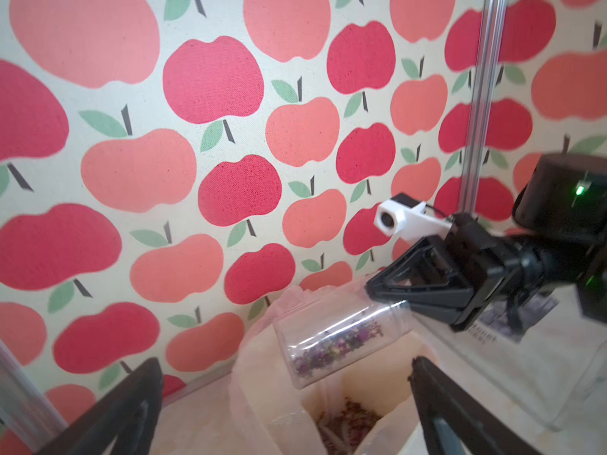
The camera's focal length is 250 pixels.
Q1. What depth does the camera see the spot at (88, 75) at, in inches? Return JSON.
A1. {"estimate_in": 14.7}

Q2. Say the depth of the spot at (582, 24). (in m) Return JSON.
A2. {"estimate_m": 0.554}

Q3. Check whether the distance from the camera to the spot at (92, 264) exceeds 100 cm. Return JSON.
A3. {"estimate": false}

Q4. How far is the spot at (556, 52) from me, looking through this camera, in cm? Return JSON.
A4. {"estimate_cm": 59.8}

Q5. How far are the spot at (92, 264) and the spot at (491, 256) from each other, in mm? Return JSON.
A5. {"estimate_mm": 595}

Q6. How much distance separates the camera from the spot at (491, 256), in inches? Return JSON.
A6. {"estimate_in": 8.4}

